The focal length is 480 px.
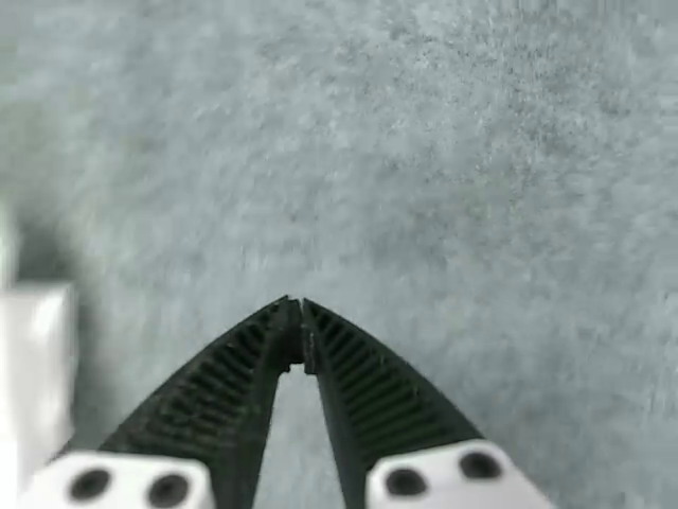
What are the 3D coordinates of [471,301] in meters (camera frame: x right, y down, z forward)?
(0.054, 0.021, 0.188)

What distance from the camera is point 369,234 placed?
0.600ft

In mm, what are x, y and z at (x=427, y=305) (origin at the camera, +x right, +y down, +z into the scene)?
(36, 23, 186)

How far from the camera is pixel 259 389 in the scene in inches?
3.87

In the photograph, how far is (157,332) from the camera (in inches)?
6.83

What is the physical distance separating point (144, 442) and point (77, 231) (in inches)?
4.34

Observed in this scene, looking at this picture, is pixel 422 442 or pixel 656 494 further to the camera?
pixel 656 494

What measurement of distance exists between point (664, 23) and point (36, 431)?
0.286 m

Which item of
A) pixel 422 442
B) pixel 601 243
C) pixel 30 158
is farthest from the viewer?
pixel 601 243

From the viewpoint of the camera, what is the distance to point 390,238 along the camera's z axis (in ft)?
0.604

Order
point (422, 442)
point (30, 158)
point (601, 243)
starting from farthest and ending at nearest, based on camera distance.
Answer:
point (601, 243) > point (30, 158) > point (422, 442)

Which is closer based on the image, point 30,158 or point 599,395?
point 30,158

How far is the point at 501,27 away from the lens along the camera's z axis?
18.9cm

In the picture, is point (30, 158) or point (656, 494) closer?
point (30, 158)

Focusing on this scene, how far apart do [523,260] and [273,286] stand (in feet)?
0.325

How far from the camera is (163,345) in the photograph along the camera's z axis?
0.174 metres

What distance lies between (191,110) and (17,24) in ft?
0.210

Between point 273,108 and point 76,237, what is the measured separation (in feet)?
0.273

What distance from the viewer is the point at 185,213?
0.174 metres

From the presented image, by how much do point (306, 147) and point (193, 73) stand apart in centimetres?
4.8

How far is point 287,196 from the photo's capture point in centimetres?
17.9

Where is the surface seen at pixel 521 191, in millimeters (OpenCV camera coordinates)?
(75, -22, 192)

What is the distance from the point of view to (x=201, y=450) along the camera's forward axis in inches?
3.23
